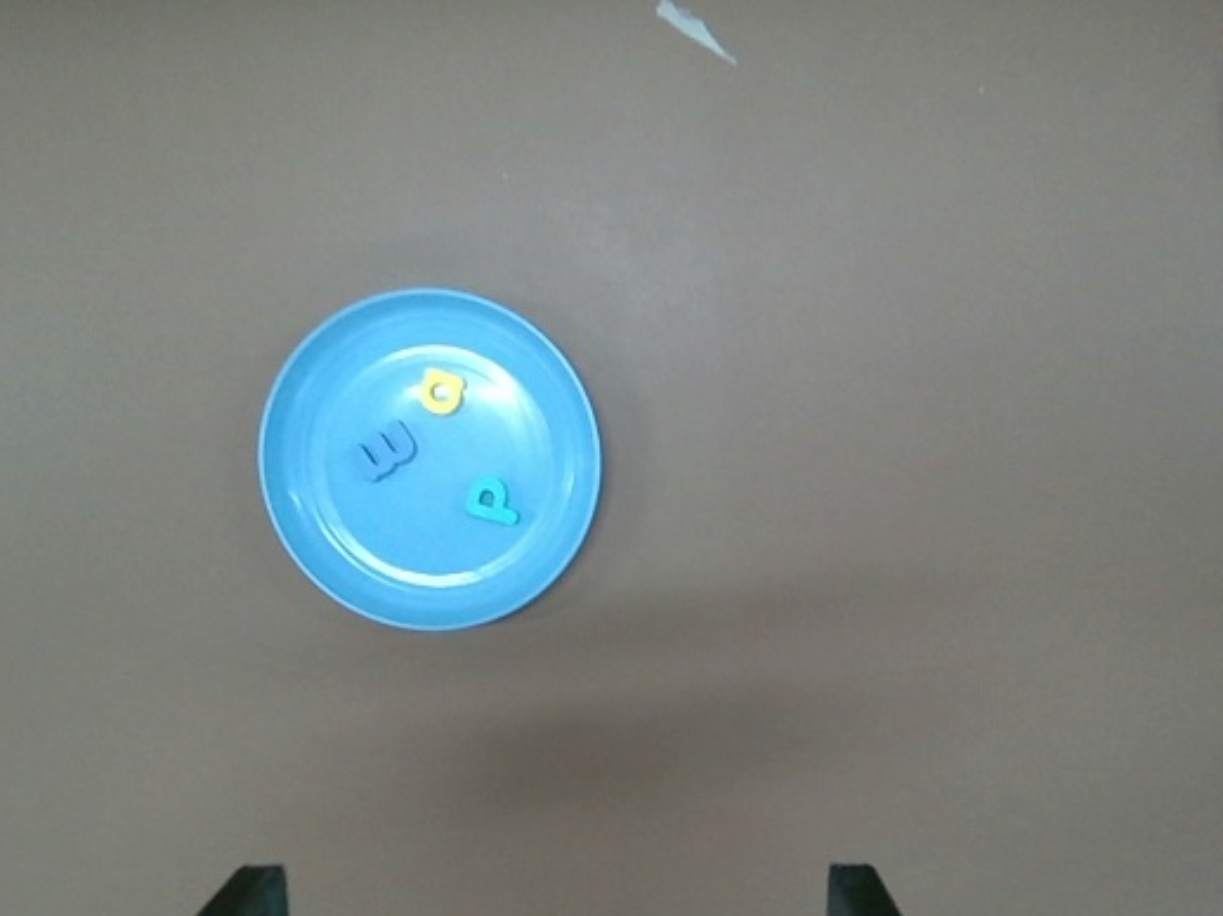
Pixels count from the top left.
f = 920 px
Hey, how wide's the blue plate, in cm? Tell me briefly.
Just about 19.8 cm.
